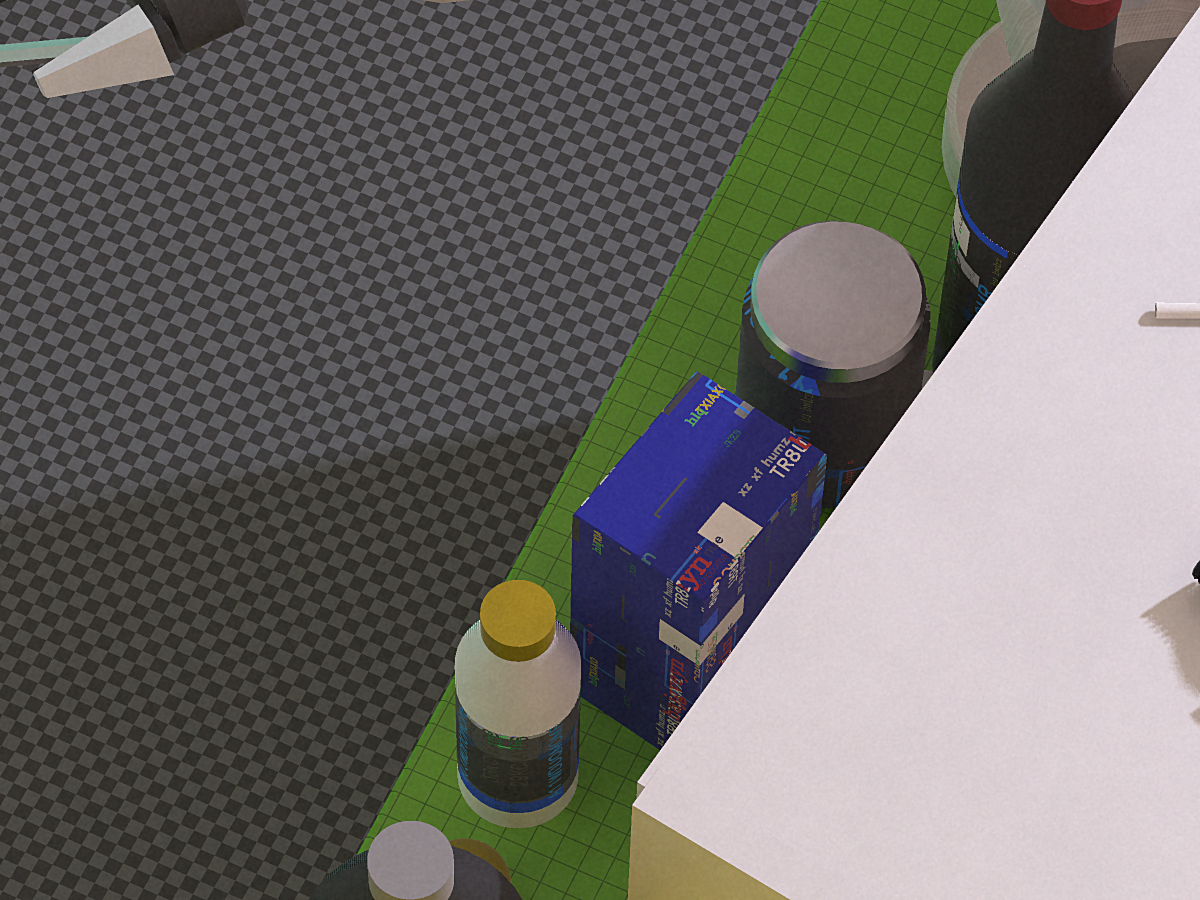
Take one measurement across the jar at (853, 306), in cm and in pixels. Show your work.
Real size ≈ 9.1 cm
Endpoints: (773, 418), (899, 244)
Apparent size = sqrt((899 - 773)^2 + (418 - 244)^2) = 215 px
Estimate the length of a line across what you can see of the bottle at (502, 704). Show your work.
Real size ≈ 5.0 cm
Endpoints: (455, 704), (579, 704)
Apparent size = 579 - 455 = 124 px
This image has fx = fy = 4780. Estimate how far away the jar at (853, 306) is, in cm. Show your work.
Distance = focal length * real size / apparent size = 4780 * 9.1 / 215 = 202.3 cm
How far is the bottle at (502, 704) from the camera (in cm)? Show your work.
Distance = focal length * real size / apparent size = 4780 * 5.0 / 124 = 192.7 cm
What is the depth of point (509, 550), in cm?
286.8
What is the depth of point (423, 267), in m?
2.966
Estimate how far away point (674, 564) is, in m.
1.893
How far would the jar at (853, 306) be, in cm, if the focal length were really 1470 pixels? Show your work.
Distance = focal length * real size / apparent size = 1470 * 9.1 / 215 = 62.2 cm
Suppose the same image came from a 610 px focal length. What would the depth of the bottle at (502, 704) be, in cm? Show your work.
Distance = focal length * real size / apparent size = 610 * 5.0 / 124 = 24.6 cm
